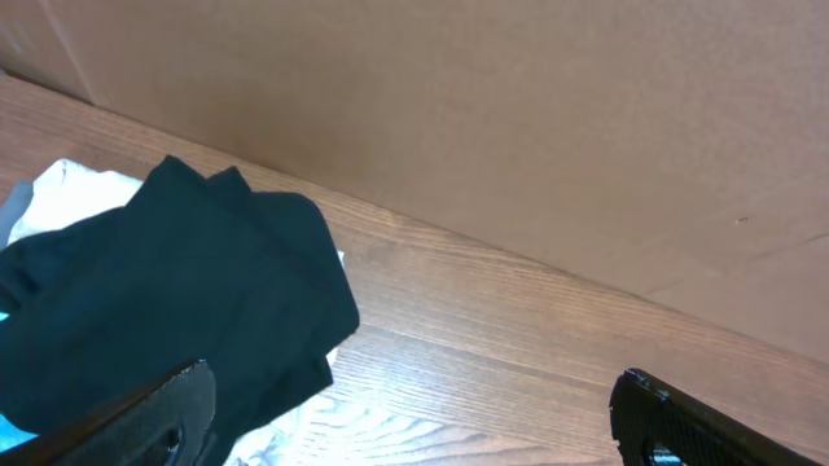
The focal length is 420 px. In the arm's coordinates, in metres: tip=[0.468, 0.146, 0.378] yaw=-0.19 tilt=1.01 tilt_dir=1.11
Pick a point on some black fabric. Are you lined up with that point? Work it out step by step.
Black fabric: at (197, 276)
Going straight down, the gripper lands at: (264, 439)
Offset right in the picture ≈ -0.072 m
Offset up in the picture ≈ 0.093 m
Picture right, in the arm's axes = (cos(yaw), sin(yaw)) = (cos(-0.19), sin(-0.19)) = (0.982, -0.189)
Picture up, in the arm's axes = (-sin(yaw), cos(yaw)) = (0.189, 0.982)
Move = offset right × picture right + offset up × picture up = -0.072 × (0.982, -0.189) + 0.093 × (0.189, 0.982) = (-0.053, 0.105) m
Target = tip + move = (0.468, 0.146) + (-0.053, 0.105) = (0.415, 0.251) m
Distance to move = √((-0.053)² + 0.105²) = 0.118 m
Lined up (within 0.02 m)? 0.118 ≥ 0.02, so no
